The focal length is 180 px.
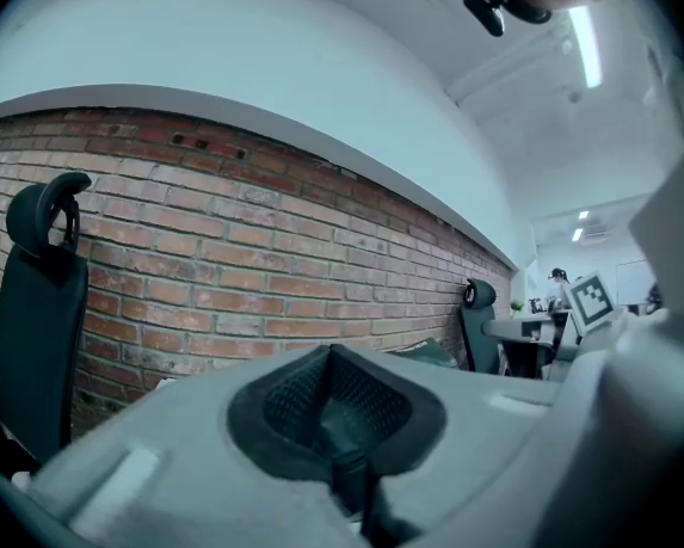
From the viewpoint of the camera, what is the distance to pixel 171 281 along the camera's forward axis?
1.078 ft

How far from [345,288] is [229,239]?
368 mm

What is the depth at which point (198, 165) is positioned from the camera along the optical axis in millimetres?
351

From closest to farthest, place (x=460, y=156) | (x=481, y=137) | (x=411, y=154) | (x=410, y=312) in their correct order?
1. (x=411, y=154)
2. (x=410, y=312)
3. (x=460, y=156)
4. (x=481, y=137)

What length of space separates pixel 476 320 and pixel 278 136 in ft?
4.118

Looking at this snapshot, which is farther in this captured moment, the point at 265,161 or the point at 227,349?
the point at 265,161

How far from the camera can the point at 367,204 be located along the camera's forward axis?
63.9cm

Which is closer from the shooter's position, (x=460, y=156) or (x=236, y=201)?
(x=236, y=201)

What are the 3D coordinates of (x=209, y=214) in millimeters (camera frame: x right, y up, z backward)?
(-334, 147, -376)

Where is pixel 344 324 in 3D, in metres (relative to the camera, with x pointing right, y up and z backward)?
(0.008, -0.162, -0.576)

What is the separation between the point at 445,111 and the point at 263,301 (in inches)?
59.65

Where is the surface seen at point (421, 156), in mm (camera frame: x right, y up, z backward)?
(331, 469, -618)

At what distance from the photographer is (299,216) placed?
1.651ft

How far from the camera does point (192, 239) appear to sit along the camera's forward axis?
0.356 m

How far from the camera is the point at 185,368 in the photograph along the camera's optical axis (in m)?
0.336

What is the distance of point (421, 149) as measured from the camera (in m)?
0.624

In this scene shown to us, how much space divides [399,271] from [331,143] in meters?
0.524

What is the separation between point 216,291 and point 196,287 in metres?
0.051

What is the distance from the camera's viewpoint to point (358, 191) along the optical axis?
2.037 feet

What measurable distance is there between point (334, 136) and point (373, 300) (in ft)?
1.749

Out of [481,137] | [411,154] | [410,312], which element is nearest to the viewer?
[411,154]

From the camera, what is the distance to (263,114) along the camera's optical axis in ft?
1.063

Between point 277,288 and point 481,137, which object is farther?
point 481,137
